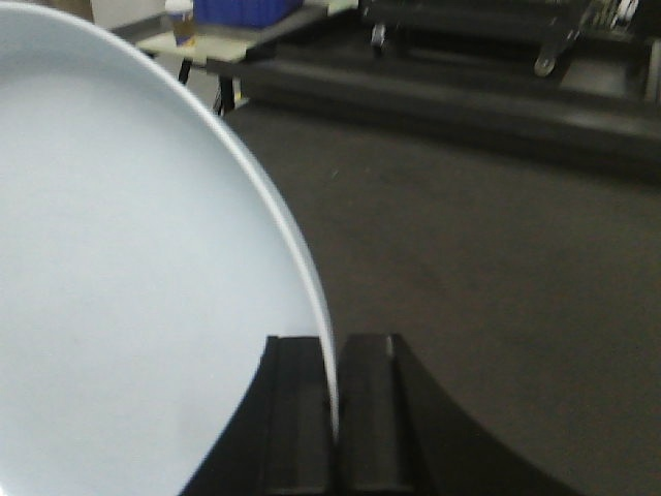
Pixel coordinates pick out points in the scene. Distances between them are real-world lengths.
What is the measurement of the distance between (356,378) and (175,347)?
7.4 cm

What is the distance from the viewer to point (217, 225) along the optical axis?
0.14 metres

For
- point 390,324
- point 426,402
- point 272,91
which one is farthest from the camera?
point 272,91

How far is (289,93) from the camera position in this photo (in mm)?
1113

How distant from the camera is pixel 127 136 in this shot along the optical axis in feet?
0.48

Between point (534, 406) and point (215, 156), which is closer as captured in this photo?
point (215, 156)

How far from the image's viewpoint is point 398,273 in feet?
2.26

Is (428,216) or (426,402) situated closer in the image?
(426,402)

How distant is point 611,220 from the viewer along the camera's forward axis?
785mm

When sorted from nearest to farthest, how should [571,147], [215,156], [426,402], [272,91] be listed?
[426,402] < [215,156] < [571,147] < [272,91]

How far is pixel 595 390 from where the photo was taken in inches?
21.07

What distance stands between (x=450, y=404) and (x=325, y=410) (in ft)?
0.07

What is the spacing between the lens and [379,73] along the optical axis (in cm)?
124.0

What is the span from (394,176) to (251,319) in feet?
2.54

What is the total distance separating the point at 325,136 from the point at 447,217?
341 mm

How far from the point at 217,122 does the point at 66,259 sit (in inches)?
3.09

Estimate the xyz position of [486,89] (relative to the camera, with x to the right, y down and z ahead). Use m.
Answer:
(0.353, -0.321, 1.159)

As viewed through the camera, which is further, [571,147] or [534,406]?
[571,147]

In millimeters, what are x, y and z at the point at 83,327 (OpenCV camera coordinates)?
(-79, 31, 165)

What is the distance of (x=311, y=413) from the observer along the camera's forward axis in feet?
0.30

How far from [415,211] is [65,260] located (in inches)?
26.92

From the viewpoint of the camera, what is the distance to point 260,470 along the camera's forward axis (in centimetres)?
7.6

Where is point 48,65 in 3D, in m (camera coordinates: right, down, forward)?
(-0.079, -0.047, 0.145)
